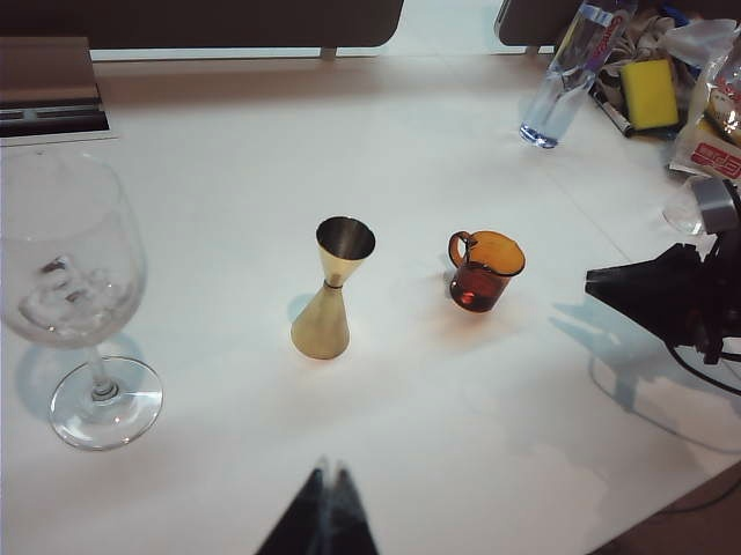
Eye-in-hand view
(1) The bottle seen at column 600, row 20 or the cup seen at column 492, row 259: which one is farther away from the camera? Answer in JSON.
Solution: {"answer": "bottle"}
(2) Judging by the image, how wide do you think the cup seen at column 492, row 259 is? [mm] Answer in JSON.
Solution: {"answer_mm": 60}
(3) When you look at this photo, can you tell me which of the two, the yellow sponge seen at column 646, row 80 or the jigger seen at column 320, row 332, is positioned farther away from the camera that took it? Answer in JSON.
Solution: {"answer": "yellow sponge"}
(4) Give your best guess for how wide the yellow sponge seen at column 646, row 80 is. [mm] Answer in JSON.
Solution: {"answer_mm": 76}
